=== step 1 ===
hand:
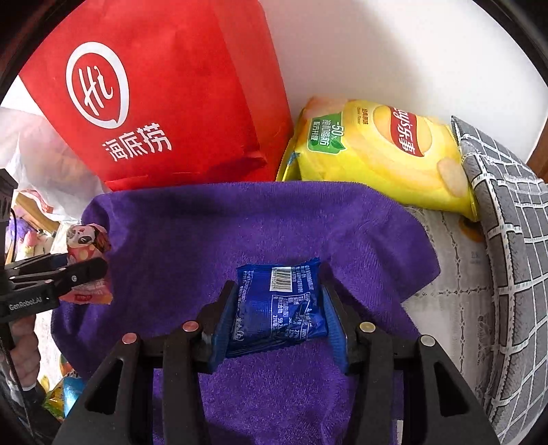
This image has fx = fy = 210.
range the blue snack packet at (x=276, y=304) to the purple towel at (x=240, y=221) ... 0.090 meters
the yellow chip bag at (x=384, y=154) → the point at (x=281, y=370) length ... 0.170 meters
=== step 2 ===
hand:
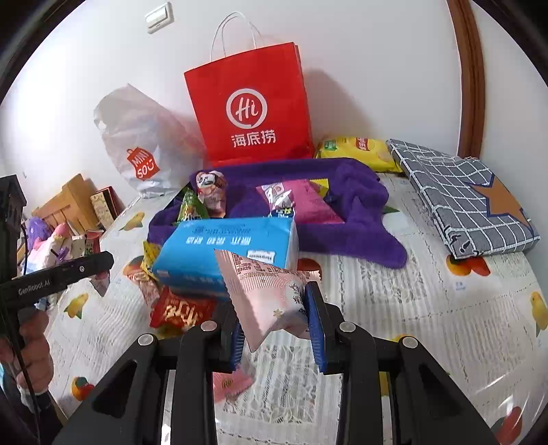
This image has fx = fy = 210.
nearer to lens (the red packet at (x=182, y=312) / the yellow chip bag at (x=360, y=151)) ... The red packet
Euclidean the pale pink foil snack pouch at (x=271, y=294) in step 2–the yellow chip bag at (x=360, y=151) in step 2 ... 0.400 meters
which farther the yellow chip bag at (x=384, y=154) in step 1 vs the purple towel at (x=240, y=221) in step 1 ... The purple towel
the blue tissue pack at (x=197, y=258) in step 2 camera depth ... 0.203 meters
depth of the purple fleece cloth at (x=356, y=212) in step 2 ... 0.250 meters
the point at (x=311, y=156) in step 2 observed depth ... 0.400 meters
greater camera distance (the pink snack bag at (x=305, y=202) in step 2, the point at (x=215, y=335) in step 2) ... The pink snack bag at (x=305, y=202) in step 2
